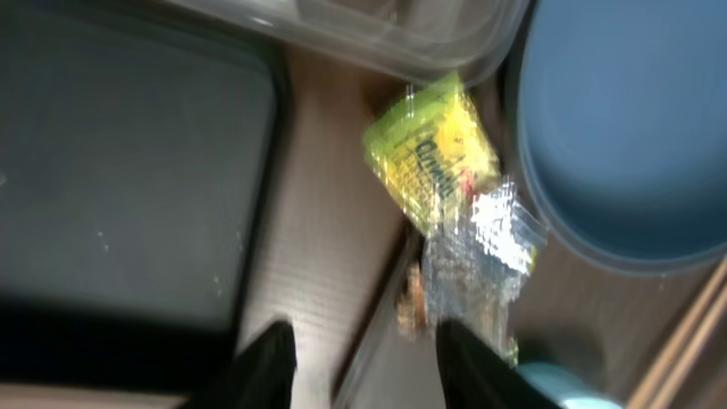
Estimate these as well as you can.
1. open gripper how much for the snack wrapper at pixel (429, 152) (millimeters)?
57 millimeters
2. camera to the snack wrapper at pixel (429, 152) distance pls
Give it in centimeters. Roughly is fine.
19 centimeters
